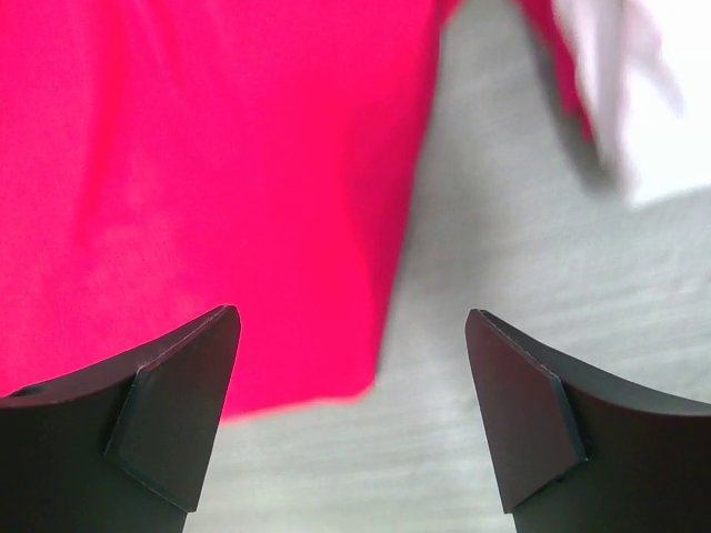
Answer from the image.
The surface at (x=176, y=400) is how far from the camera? around 4.0 inches
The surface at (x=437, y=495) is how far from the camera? around 9.0 inches
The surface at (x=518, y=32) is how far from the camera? around 6.8 inches
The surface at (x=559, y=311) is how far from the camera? around 7.5 inches
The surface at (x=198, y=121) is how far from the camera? around 8.6 inches
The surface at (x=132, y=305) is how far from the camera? around 10.0 inches
